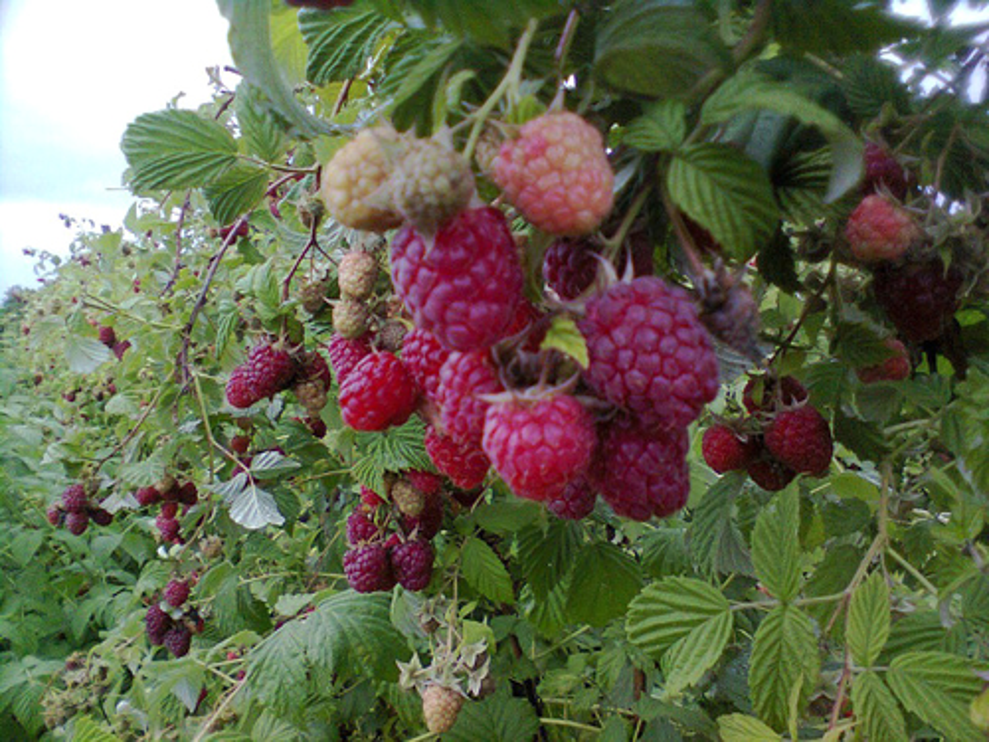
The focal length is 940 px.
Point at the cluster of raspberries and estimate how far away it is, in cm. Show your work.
Position in the image: (772, 436)
Opposite edges: (703, 450), (827, 424)
Span in the image = √((827 - 703)² + (450 - 424)²) = 127 px
Physical span ≈ 3.6 cm
Distance = focal length × physical span / span in the image = 940 × 3.6 / 127 = 26.6 cm
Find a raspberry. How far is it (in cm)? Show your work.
Position in the image: (649, 351)
Opposite edges: (608, 289), (695, 418)
Span in the image = √((695 - 608)² + (418 - 289)²) = 156 px
Physical span ≈ 2.7 cm
Distance = focal length × physical span / span in the image = 940 × 2.7 / 156 = 16.3 cm
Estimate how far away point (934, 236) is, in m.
0.21
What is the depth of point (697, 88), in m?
0.17
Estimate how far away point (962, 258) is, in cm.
21.7
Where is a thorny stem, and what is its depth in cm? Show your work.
Position in the image: (501, 88)
Opposite edges: (463, 155), (537, 24)
Span in the image = √((537 - 463)² + (155 - 24)²) = 150 px
Physical span ≈ 2.5 cm
Distance = focal length × physical span / span in the image = 940 × 2.5 / 150 = 15.7 cm
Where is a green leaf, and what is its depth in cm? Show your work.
Position in the image: (798, 109)
Opposite edges: (724, 84), (861, 163)
Span in the image = √((861 - 724)² + (163 - 84)²) = 158 px
Physical span ≈ 2.6 cm
Distance = focal length × physical span / span in the image = 940 × 2.6 / 158 = 15.5 cm
